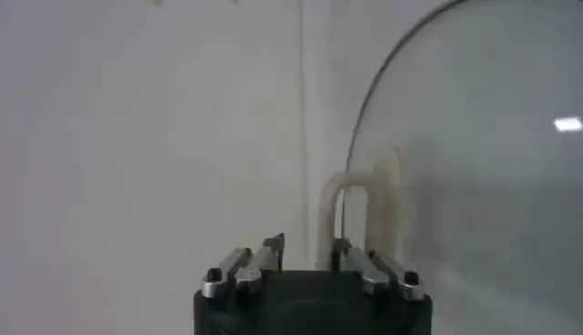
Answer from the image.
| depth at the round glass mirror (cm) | 17 |
